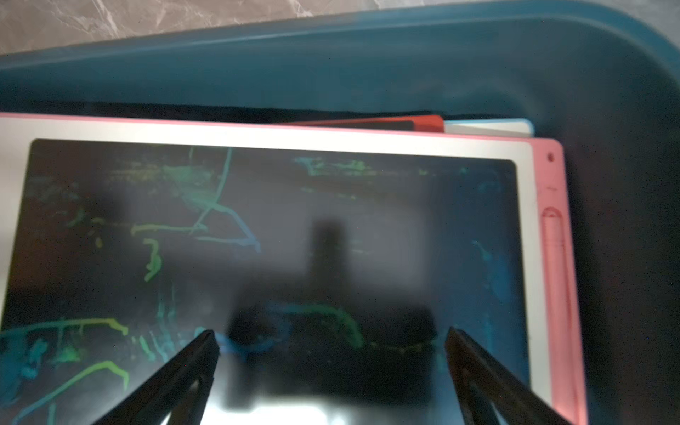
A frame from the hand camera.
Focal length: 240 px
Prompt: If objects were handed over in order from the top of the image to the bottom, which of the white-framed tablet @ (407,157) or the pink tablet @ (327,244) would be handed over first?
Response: The white-framed tablet.

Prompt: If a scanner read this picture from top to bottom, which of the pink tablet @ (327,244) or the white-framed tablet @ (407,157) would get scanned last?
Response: The pink tablet.

